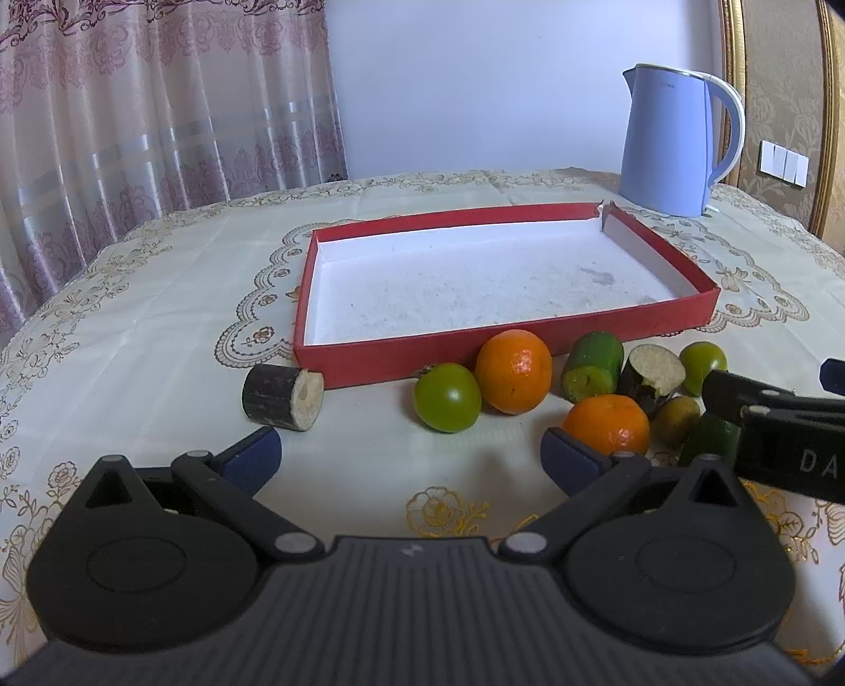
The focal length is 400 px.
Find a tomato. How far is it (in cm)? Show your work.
Location: (447, 396)
Edge pixels: (447, 363), (447, 432)
Span in the image = 432 - 363 = 69 px
Physical span ≈ 3.5 cm
Depth = focal length * physical span / span in the image = 400 * 3.5 / 69 = 20.3 cm
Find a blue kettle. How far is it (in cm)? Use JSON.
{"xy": [670, 172], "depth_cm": 44.5}
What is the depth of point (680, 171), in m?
0.437
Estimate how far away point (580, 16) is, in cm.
74.1
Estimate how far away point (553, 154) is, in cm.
104.3
